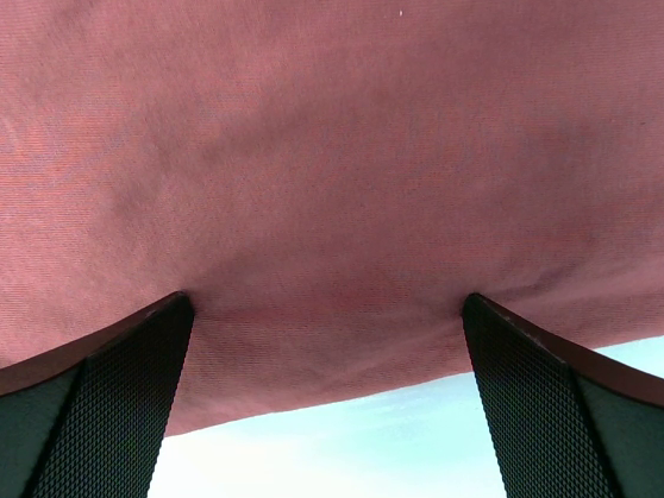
**Estimate, in the real 3D scene, the distance from the point at (32, 52) to the point at (542, 493).**
15.7cm

**The point at (580, 422) is how far from the camera?**
8.1cm

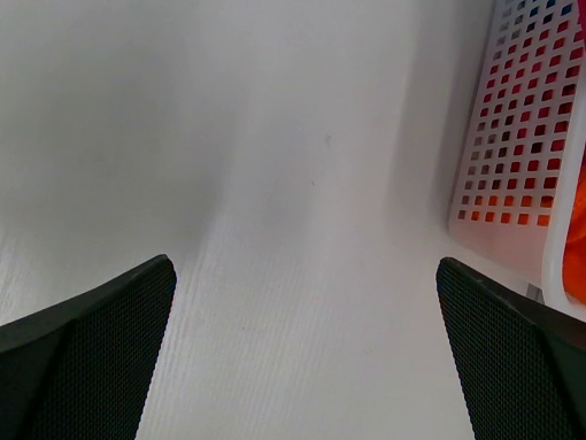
**Estimate, in the real 3D scene, the distance from the point at (143, 144) to the point at (241, 137).**
5.2cm

**The point at (143, 144) is how far from the camera?**
22.0cm

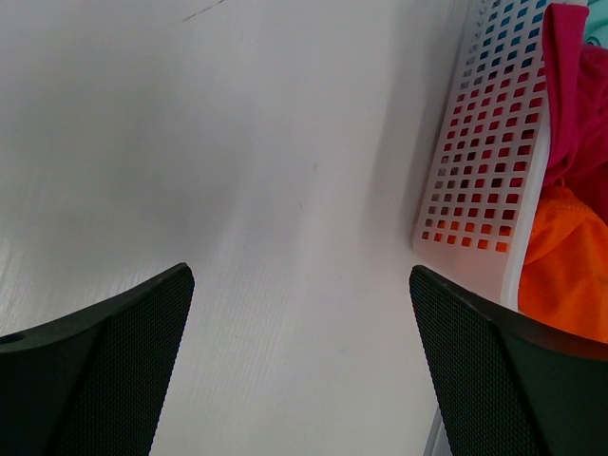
**Estimate, in the real 3D scene, the distance from the point at (401, 76) to the point at (40, 393).**
29.0cm

**The point at (468, 318) is how far from the camera?**
9.6cm

